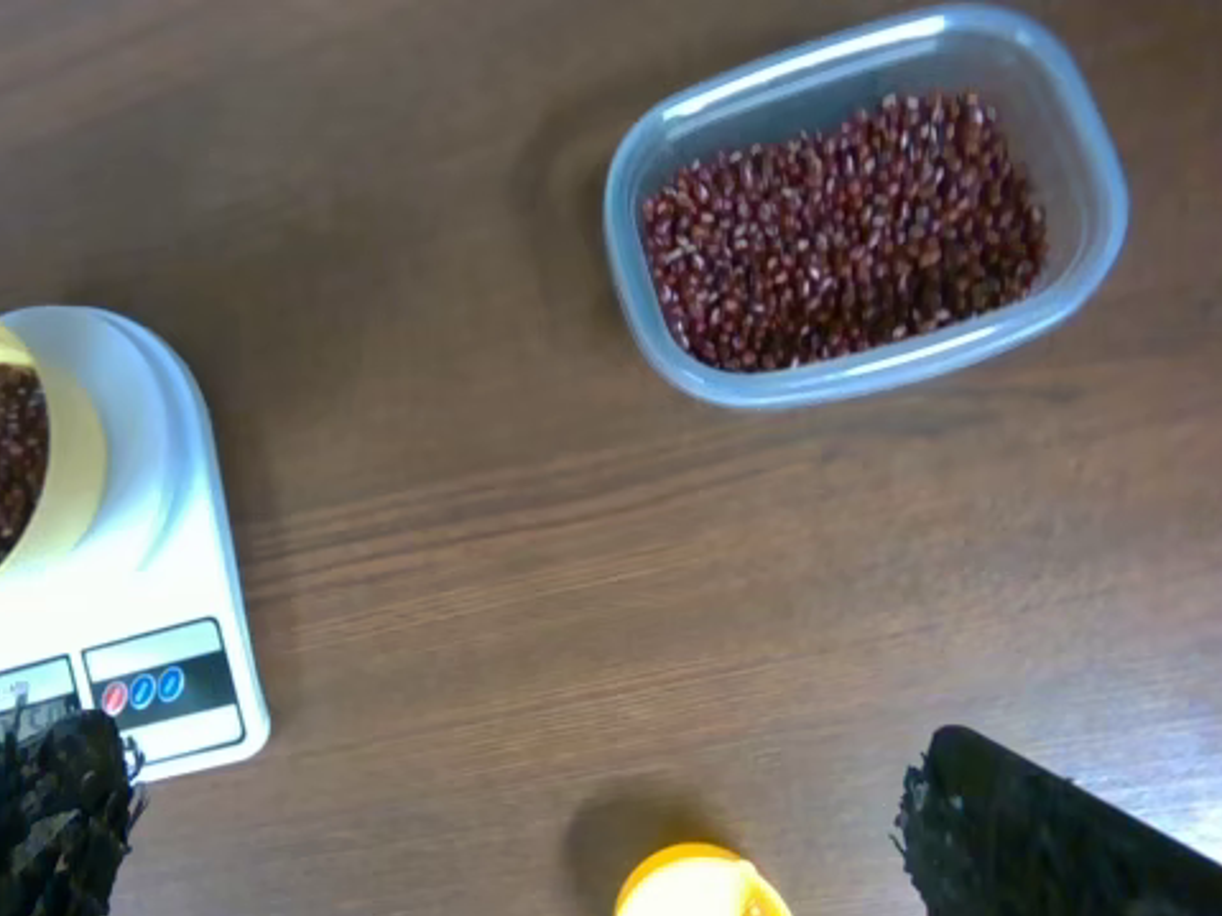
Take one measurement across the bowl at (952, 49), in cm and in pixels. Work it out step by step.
True span: about 16.3 cm
Opposite edges: (618, 293), (1104, 131)
Span in pixels = sqrt((1104 - 618)^2 + (293 - 131)^2) = 512 px
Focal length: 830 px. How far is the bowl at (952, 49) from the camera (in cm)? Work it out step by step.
Depth = focal length * true span / span in pixels = 830 * 16.3 / 512 = 26.4 cm
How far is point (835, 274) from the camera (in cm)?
31.8
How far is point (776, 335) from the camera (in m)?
0.31
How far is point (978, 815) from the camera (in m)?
0.08
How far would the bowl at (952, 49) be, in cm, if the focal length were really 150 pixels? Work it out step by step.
Depth = focal length * true span / span in pixels = 150 * 16.3 / 512 = 4.8 cm
